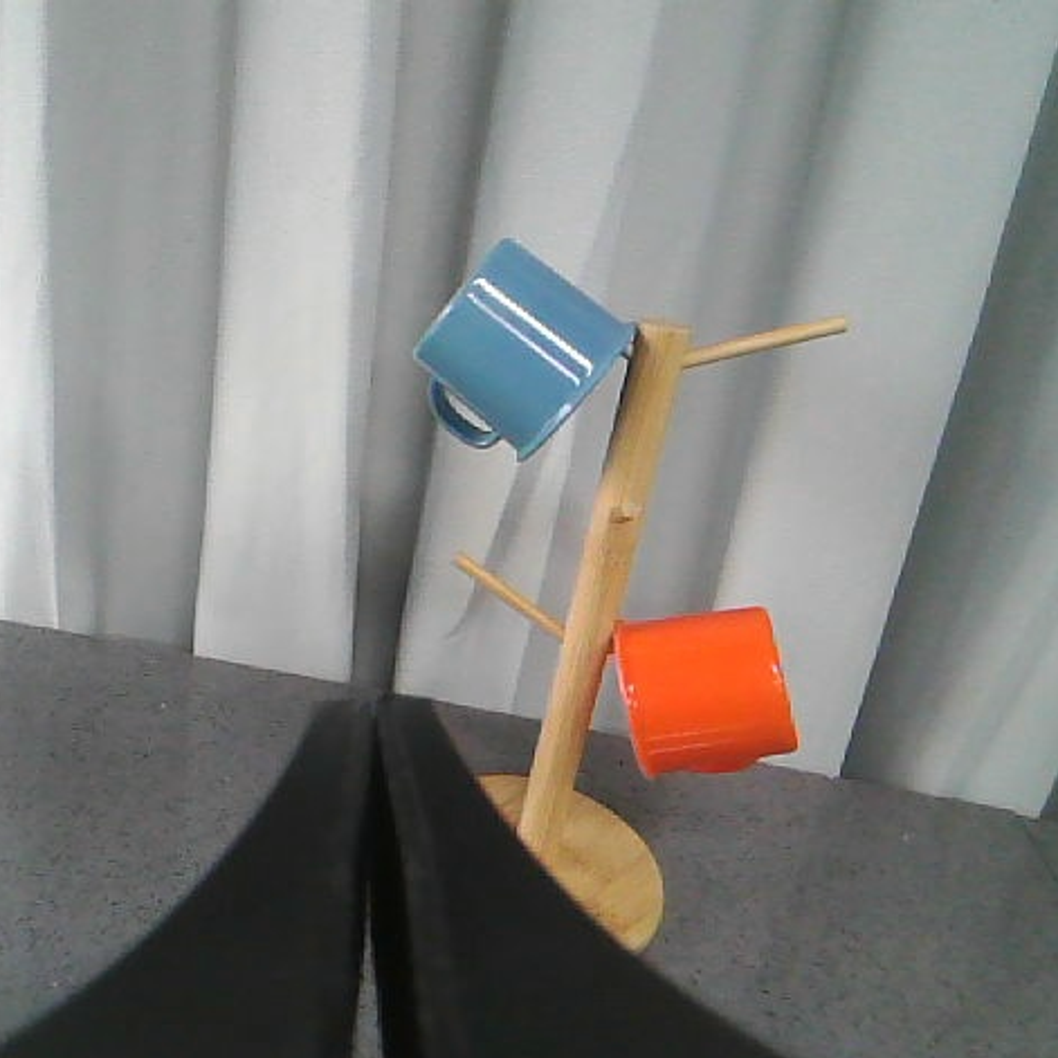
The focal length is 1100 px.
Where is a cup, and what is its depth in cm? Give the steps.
Position in the image: (520, 347)
Edges: (447, 304), (576, 405)
Span in the image = √((576 − 447)² + (405 − 304)²) = 164 px
Actual span ≈ 6.6 cm
Distance = focal length × actual span / span in the image = 1100 × 6.6 / 164 = 44.3 cm
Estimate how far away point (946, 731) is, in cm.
66.8
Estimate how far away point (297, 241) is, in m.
0.592
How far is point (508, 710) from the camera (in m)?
0.710
